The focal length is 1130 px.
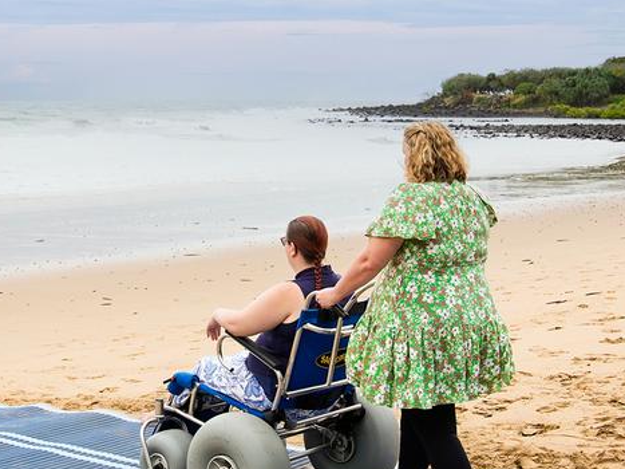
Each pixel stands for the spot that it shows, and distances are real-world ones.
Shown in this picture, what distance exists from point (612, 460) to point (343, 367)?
4.99 ft

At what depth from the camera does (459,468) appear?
403 cm

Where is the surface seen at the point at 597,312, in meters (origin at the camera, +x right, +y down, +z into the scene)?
(2.16, 0.59, 8.52)

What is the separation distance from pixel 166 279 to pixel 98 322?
2087 millimetres

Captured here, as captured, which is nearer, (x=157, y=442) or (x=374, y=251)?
(x=374, y=251)

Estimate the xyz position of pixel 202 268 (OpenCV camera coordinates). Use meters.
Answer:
(-1.18, 0.37, 12.16)

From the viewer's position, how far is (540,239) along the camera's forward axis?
45.4 feet

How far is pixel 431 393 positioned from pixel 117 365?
4274 mm

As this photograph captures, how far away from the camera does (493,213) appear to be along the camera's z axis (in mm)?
4191

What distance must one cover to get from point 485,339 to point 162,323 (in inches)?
221

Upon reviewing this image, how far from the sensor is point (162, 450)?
4671 millimetres

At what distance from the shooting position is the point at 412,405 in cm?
387

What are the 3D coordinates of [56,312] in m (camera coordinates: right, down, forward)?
(-2.23, 0.68, 9.87)

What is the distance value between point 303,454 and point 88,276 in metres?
7.29

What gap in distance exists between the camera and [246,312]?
14.1ft

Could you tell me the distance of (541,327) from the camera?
8172mm

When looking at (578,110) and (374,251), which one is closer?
(374,251)

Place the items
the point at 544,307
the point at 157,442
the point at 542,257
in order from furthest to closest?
the point at 542,257 → the point at 544,307 → the point at 157,442

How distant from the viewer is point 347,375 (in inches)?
165

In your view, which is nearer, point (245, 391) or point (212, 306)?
point (245, 391)

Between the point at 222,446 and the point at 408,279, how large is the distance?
1.02 metres

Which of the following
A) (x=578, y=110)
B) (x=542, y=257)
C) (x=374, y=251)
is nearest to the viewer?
(x=374, y=251)

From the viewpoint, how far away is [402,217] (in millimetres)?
3866
